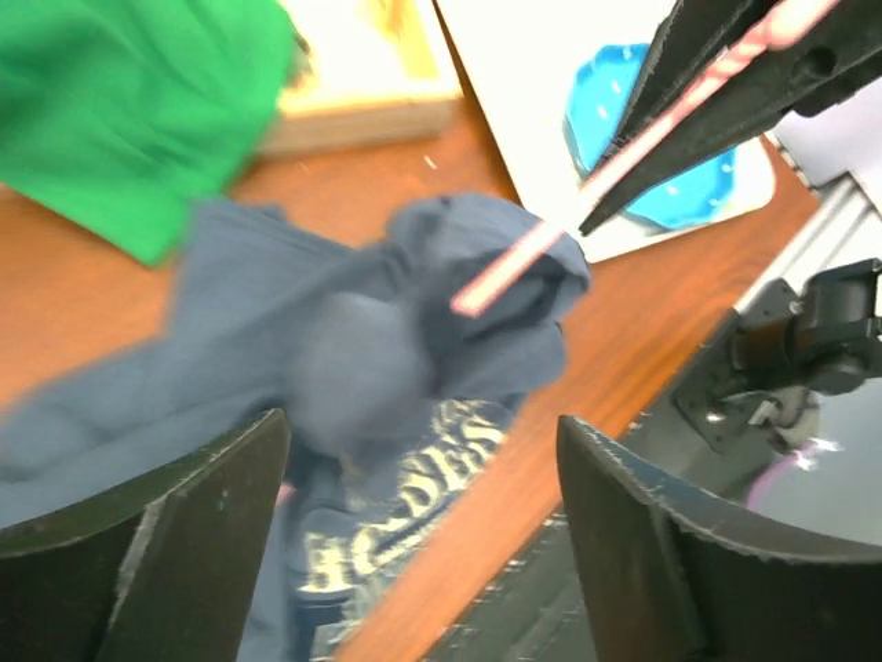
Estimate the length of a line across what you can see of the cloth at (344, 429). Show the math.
Real span ~ 23.6 cm
Opposite edges: (178, 295), (445, 510)
Apparent span = sqrt((445 - 178)**2 + (510 - 295)**2) = 343 px
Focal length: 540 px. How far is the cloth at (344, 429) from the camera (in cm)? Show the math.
Depth = focal length * real span / apparent span = 540 * 23.6 / 343 = 37.2 cm
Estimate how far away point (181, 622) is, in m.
0.09
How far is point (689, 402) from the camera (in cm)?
47.8
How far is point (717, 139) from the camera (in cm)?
14.8
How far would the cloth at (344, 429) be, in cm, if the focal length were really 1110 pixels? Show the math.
Depth = focal length * real span / apparent span = 1110 * 23.6 / 343 = 76.4 cm
